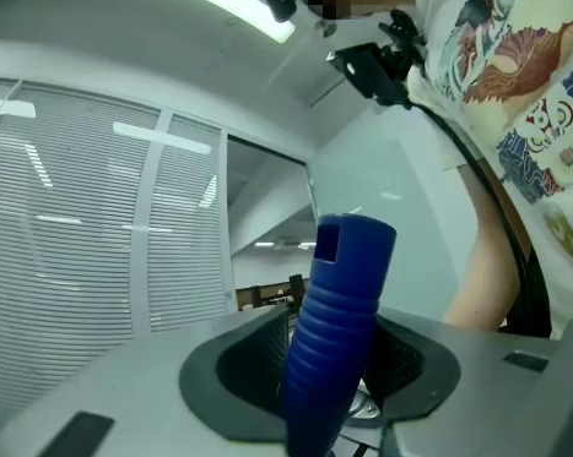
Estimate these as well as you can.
Out of the blue ribbed plastic handle at (335, 316) and the spot at pixel (442, 185), the one further from the camera is the spot at pixel (442, 185).
The range from the camera to the spot at pixel (269, 101) is 6.4 ft.
The spot at pixel (396, 130) and the blue ribbed plastic handle at (335, 316) sit about 5.3 ft from each other.
Of the spot at pixel (260, 300) and the spot at pixel (446, 298), the one nearer the lens is the spot at pixel (446, 298).
From the camera's viewpoint, the farther of the spot at pixel (307, 162) and the spot at pixel (268, 202) is the spot at pixel (268, 202).
From where the picture was taken, the spot at pixel (396, 130) is about 3.9 ft away.
